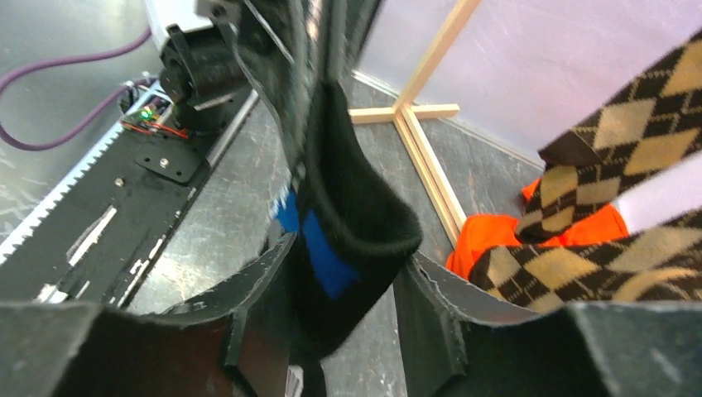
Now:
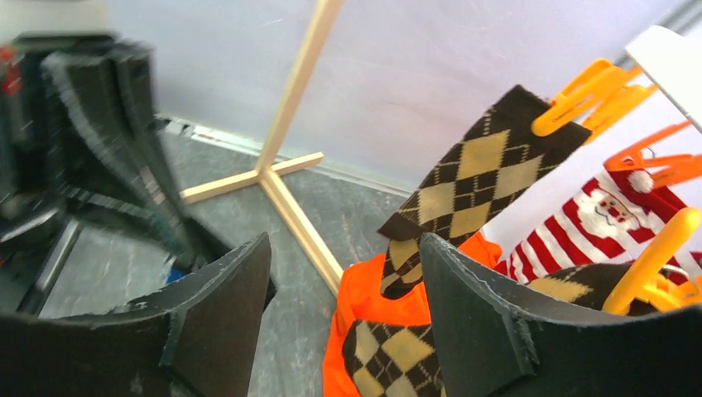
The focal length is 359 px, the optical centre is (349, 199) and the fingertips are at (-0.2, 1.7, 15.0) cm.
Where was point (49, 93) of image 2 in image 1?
out of view
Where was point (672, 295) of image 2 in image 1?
out of view
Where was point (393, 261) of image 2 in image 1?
[542, 196]
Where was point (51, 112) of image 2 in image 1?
out of view
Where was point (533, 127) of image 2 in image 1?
out of view
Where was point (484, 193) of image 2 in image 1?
[694, 115]
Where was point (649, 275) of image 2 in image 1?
out of view
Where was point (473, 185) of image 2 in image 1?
[682, 102]
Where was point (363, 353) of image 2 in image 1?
[497, 275]
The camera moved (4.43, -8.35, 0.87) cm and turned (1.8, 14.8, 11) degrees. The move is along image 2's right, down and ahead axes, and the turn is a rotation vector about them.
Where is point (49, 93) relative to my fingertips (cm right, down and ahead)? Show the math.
In image 1: out of view, so can't triangulate
Estimated depth ≈ 16.7 cm
Right of the camera ≈ -14.1 cm
Down from the camera ≈ -5.0 cm
From the fingertips = (right, down, depth) - fingertips = (-14.1, -5.0, 16.7) - (-0.2, 1.7, 15.0) = (-13.9, -6.7, 1.7) cm
Between the fingers? no
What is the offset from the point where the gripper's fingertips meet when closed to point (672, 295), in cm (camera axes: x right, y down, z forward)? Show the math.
In image 1: out of view, so can't triangulate
Estimated depth ≈ 13.7 cm
Right of the camera ≈ 12.5 cm
Down from the camera ≈ 3.7 cm
From the fingertips = (right, down, depth) - fingertips = (12.5, 3.7, 13.7) - (-0.2, 1.7, 15.0) = (12.7, 2.0, -1.3) cm
Between the fingers? no
